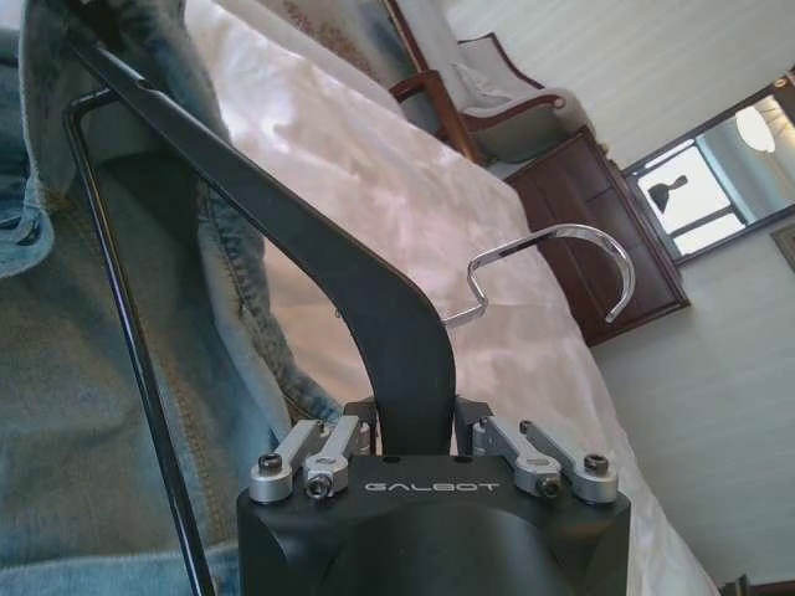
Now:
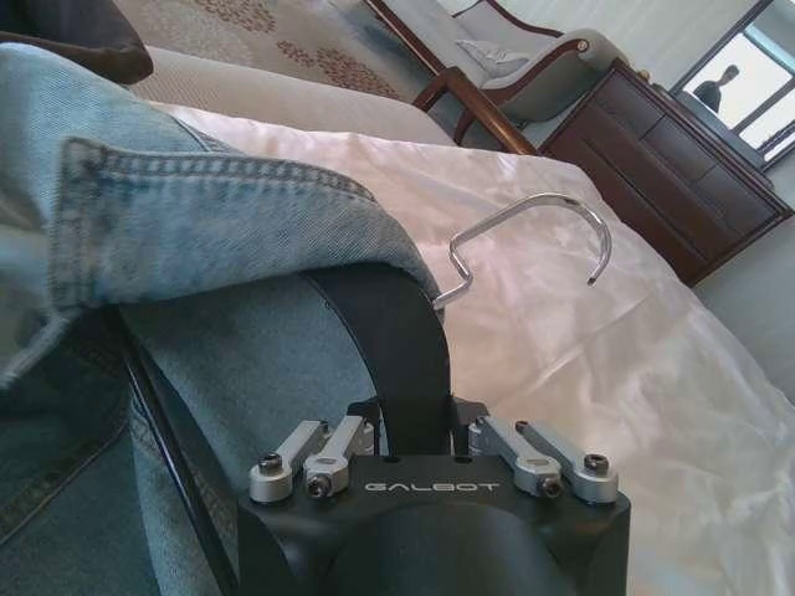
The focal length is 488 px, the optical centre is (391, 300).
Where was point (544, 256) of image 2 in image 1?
[449, 233]
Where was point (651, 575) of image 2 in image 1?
hidden
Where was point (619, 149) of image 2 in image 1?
[565, 206]
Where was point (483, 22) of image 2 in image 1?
[482, 56]
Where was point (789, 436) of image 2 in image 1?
[614, 461]
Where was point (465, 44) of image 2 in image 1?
[459, 67]
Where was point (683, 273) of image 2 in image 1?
[585, 334]
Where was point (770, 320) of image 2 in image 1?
[649, 397]
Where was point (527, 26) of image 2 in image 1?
[517, 72]
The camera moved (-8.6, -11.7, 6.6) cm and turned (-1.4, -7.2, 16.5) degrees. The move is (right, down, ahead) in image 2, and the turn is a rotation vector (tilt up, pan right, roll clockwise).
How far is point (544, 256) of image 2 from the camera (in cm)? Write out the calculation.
Same point in image 1: (449, 233)
Lens distortion: small
With the camera's turn undone = (449, 233) rotated by (1.4, 7.2, -16.5) degrees = (488, 196)
Disparity in y = 196 − 256 = -60 px
Pixels from centre = 196 − 300 = -104 px
Depth = (focal length × move down − pixels from centre × move ahead) ÷ disparity = (488 × (-11.7) − (-104) × 6.6) ÷ (-60) = (-5709.6 − (-686.4)) ÷ (-60) = -5023.2 ÷ (-60) = 83.7 cm
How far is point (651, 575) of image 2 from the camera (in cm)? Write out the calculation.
Same point in image 1: hidden, so can't triangulate
Estimated depth ≈ 47.0 cm
